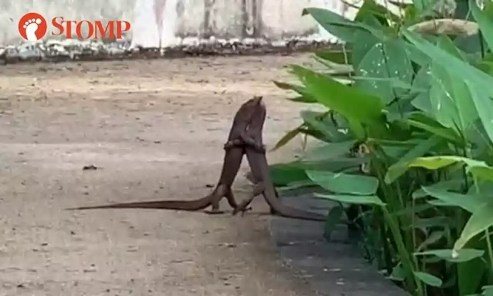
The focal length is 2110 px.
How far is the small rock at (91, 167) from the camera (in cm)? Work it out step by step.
Edges: (82, 168), (98, 167)
Actual span ≈ 7.6 cm
Apparent span = √((98 - 82)² + (168 - 167)²) = 16 px
Distance = focal length × actual span / apparent span = 2110 × 7.6 / 16 = 1002.2 cm
